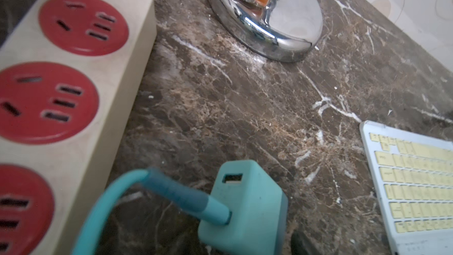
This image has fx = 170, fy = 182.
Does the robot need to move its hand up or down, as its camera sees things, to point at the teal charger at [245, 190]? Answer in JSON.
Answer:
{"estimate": "up"}
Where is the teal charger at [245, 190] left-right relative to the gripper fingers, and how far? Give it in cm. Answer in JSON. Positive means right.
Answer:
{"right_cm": 0.2}
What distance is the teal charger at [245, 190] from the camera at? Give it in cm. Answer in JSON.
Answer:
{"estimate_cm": 7.9}
